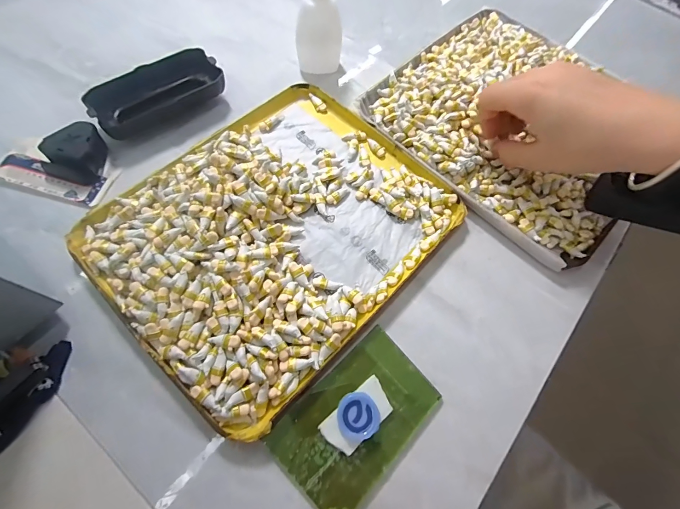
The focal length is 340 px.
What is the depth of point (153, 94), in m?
0.287
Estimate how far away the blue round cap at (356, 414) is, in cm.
22.0
